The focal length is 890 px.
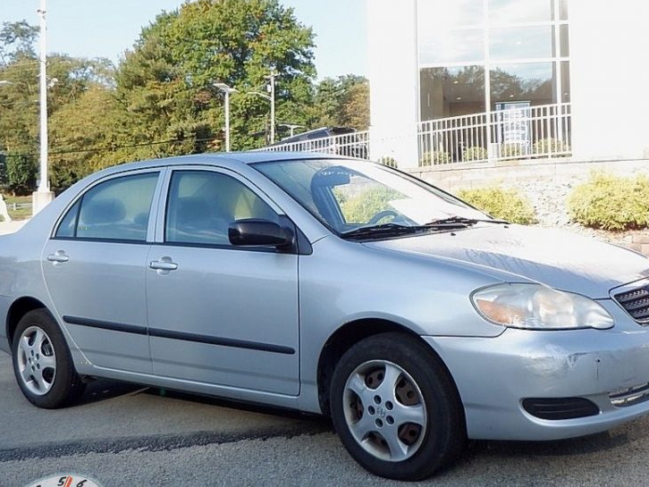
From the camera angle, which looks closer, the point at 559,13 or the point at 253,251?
the point at 253,251

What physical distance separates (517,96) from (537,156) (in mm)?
4824

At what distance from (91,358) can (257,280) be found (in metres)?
1.48

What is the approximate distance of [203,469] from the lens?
14.3ft

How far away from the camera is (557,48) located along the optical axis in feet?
75.0

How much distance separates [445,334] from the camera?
12.7ft

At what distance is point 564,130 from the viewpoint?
772 inches

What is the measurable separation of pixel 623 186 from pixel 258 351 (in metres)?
10.9

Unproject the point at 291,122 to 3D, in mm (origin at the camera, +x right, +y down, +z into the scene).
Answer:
(-2353, -8700, 64068)

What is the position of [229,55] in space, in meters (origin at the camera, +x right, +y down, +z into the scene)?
(-6.74, -13.29, 62.92)

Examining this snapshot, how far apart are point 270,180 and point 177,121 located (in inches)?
2456

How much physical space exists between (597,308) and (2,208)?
36946 millimetres

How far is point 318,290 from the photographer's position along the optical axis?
4.26 metres

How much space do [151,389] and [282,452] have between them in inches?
75.4

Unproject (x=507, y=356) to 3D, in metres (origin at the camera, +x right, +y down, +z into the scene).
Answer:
(0.77, 0.48, 3.74)

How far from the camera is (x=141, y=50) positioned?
67371 millimetres

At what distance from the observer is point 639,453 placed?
4.24 metres

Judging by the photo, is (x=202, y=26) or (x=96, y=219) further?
(x=202, y=26)

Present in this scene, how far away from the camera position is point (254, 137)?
62.8 meters

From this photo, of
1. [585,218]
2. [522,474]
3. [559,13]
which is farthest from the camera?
[559,13]

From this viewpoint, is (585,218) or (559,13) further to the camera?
(559,13)

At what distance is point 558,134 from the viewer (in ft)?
62.9

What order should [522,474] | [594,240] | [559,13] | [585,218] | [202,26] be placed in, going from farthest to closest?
[202,26] → [559,13] → [585,218] → [594,240] → [522,474]
